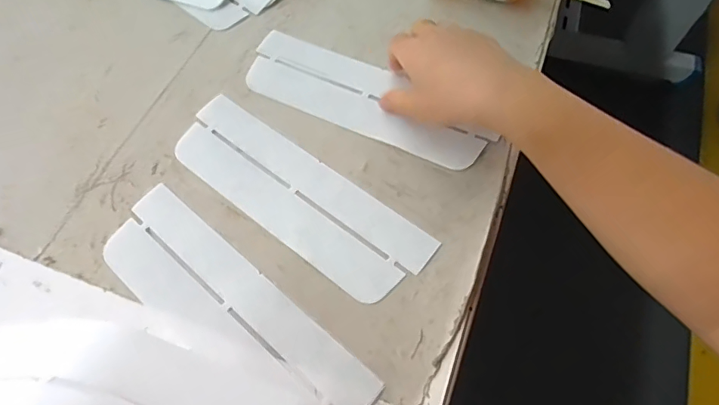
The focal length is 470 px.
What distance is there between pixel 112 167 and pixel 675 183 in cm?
40.4

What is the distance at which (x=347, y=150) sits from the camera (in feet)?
1.235

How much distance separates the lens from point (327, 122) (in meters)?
0.390

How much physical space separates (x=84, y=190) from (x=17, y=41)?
196mm

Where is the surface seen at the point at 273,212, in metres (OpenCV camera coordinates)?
(-0.066, 0.008, 0.355)

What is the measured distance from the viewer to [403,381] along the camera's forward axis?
0.964ft

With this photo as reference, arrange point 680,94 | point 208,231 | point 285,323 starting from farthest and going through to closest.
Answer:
point 680,94 → point 208,231 → point 285,323

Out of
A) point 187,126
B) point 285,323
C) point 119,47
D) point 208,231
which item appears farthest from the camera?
point 119,47

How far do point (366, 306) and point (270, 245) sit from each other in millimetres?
85

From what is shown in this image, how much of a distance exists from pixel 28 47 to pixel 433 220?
41.7 cm

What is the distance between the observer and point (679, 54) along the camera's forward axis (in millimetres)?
1311

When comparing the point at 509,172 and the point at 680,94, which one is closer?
the point at 509,172

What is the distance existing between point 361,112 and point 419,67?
8.0 centimetres

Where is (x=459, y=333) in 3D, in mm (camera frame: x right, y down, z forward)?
(65, 85, 303)

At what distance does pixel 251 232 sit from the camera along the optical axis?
350mm

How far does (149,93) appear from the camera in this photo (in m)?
0.417

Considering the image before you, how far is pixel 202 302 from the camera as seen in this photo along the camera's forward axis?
326mm

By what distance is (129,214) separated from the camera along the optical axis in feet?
1.188

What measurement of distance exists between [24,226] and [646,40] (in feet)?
4.850

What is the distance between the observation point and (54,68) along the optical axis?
43.3 cm

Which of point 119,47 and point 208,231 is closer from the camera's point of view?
point 208,231

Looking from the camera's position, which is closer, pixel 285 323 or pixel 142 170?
pixel 285 323

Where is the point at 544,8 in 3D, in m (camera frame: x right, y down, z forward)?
(0.171, -0.180, 0.434)
